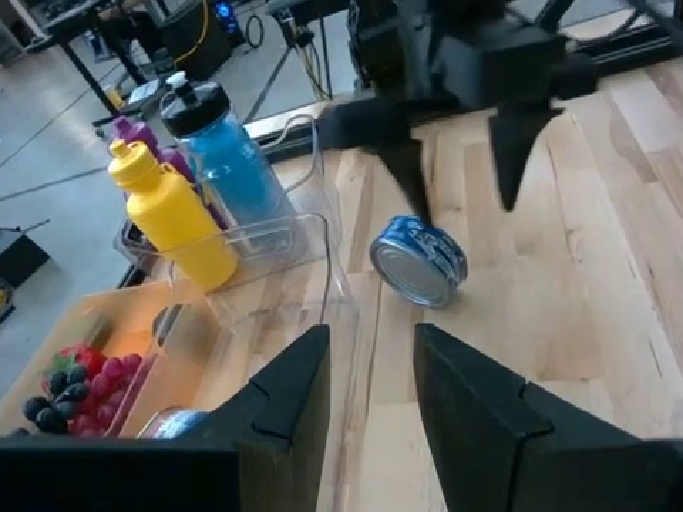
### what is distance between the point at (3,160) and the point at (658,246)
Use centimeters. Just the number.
624.7

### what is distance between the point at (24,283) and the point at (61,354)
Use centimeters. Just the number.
293.0

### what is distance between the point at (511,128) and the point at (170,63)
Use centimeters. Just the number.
506.6

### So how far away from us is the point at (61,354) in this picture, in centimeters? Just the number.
48.8

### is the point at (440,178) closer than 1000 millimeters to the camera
Yes

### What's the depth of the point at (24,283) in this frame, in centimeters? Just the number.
286.6

